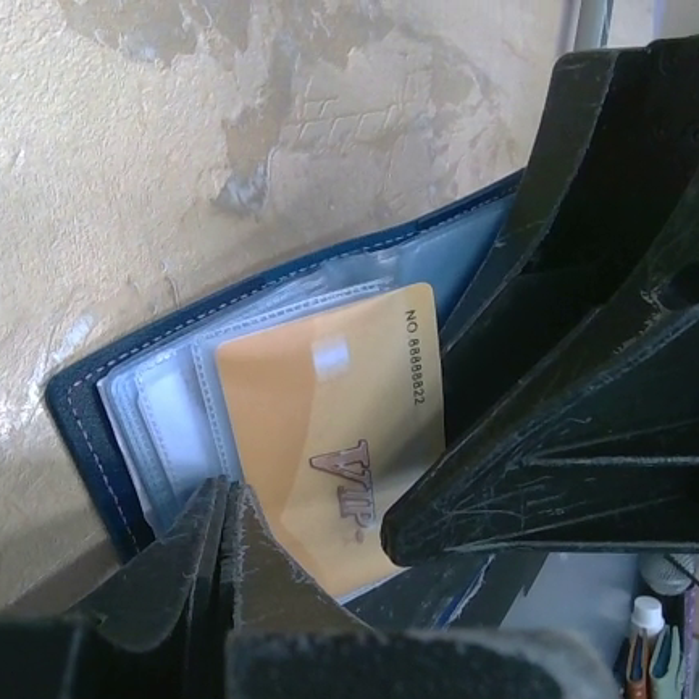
- the gold-tan VIP card breadth: 2in.
